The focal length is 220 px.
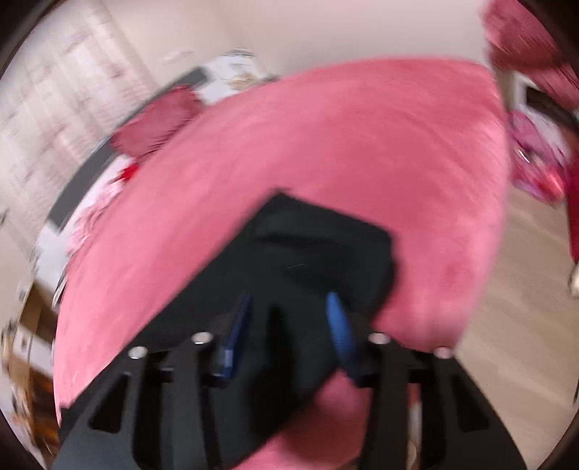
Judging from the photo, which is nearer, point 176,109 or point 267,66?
point 176,109

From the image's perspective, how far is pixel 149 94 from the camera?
1.25m

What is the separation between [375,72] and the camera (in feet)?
1.57

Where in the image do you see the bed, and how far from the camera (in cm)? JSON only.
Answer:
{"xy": [326, 137], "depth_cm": 31.0}

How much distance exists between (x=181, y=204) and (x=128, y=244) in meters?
0.20

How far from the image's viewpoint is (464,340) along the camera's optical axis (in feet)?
0.29

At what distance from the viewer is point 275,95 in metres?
0.68

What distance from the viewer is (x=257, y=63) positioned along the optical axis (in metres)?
1.60

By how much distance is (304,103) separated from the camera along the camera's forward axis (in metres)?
0.47

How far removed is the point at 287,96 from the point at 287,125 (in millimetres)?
279

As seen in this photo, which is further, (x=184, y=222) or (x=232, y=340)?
(x=184, y=222)

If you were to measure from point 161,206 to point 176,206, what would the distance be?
0.312ft

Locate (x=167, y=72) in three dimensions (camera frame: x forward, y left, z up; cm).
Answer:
(125.3, 104.2, 143.9)

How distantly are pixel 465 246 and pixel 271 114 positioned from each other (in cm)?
55.6

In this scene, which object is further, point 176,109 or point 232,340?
point 176,109

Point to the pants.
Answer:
(311, 246)

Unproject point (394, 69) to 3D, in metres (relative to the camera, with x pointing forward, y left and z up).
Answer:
(0.452, -0.305, 0.506)

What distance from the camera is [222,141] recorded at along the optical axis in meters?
0.56

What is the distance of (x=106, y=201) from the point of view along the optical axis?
1.15m
